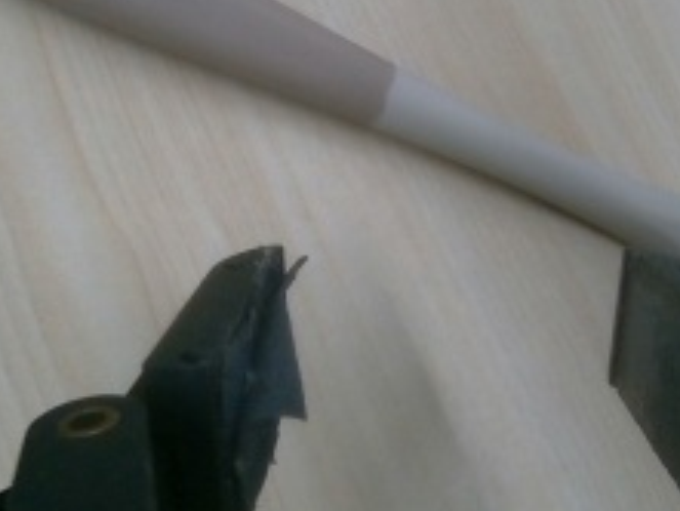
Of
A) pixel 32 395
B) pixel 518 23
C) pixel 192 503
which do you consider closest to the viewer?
pixel 192 503

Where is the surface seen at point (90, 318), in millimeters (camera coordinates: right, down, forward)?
(-54, 14, 152)

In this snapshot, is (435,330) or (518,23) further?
(518,23)

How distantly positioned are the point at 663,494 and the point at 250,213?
4.68 inches

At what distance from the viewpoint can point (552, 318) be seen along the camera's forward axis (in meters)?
0.162

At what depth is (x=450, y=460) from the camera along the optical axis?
15.2 centimetres

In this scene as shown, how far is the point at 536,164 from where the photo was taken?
16.4 centimetres

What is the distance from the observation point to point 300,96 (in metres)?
0.162

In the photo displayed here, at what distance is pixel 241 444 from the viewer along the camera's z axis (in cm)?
7.5

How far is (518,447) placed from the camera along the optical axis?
6.06 inches

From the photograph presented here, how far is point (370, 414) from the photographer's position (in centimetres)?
15.2

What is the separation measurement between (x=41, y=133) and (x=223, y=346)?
4.32 inches

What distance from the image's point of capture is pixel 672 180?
0.174 m

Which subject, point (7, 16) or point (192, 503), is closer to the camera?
point (192, 503)

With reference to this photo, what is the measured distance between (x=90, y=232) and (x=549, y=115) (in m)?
0.118

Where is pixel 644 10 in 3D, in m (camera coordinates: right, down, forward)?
(0.088, -0.070, 0.185)

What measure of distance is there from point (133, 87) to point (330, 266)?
0.064 m

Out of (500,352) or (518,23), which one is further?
(518,23)

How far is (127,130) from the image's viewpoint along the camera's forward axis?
162mm

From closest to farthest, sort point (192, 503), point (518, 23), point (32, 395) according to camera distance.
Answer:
point (192, 503)
point (32, 395)
point (518, 23)

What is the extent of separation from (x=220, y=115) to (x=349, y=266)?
4.8 centimetres

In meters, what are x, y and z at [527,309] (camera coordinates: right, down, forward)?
(0.046, 0.013, 0.162)

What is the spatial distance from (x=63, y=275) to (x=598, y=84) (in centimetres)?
14.4
